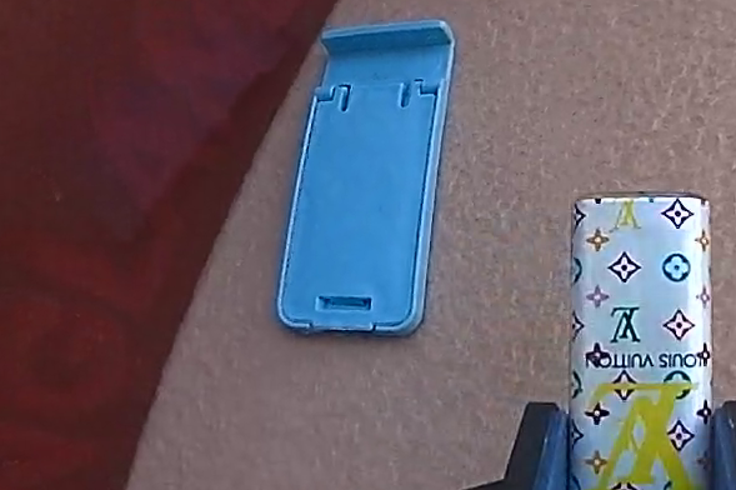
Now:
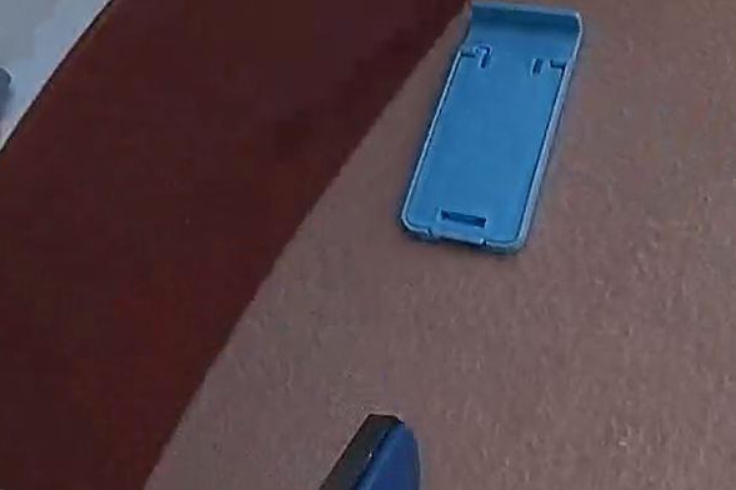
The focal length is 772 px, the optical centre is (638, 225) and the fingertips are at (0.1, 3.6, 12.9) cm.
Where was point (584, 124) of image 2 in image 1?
[471, 157]
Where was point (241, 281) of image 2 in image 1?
[122, 420]
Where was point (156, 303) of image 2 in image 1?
[29, 463]
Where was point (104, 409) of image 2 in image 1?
out of view
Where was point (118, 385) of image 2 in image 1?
out of view
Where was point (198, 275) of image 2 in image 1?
[68, 424]
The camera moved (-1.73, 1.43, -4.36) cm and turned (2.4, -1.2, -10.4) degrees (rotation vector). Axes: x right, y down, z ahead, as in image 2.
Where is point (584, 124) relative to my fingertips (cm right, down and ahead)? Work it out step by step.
Same point in image 1: (471, 157)
Lens distortion: small
Without the rotation = (471, 157) rotated by (-2.4, 1.2, 10.4) degrees = (500, 162)
Shift in x = 500 - 584 = -84 px
Pixels from centre = 500 - 638 = -138 px
Depth = (focal length * move right - pixels from centre * move ahead) / shift = (772 * (-1.73) - (-138) * (-4.36)) / (-84) = (-1335.56 - 601.68) / (-84) = -1937.24 / (-84) = 23.1 cm
Right of the camera = (x - centre x) * depth / focal length = (584 - 638) * 23.1 / 772 = -1.6 cm
Down from the camera = (y - centre y) * depth / focal length = (124 - 225) * 23.1 / 772 = -3.0 cm
Offset = (right, down, depth) - fingertips = (-1.6, -3.0, 23.1) - (0.1, 3.6, 12.9) = (-1.7, -6.6, 10.2) cm
Between the fingers? no
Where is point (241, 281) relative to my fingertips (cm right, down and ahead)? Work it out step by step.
Same point in image 1: (122, 420)
Lens distortion: too large to triangulate
Depth ~ 19.7 cm
Right of the camera ~ -11.2 cm
Down from the camera ~ 1.6 cm
Offset = (right, down, depth) - fingertips = (-11.2, 1.6, 19.7) - (0.1, 3.6, 12.9) = (-11.3, -2.0, 6.8) cm
Between the fingers? no
